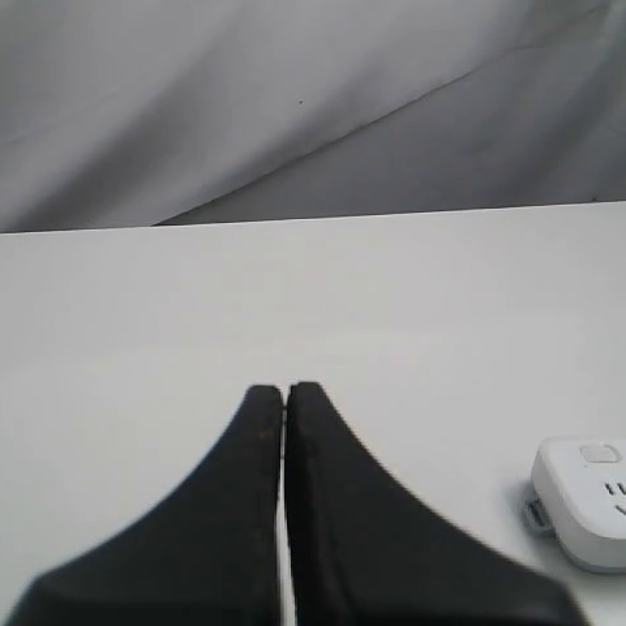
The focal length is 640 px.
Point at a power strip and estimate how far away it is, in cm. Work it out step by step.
Position in the image: (624, 501)
Endpoints: (612, 441), (612, 570)
Apparent size = 570 − 441 = 129 px
Real size ≈ 6.6 cm
Distance = focal length × real size / apparent size = 640 × 6.6 / 129 = 32.7 cm
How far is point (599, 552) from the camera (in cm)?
30.4
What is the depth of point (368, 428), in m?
0.405
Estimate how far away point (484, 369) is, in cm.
45.7
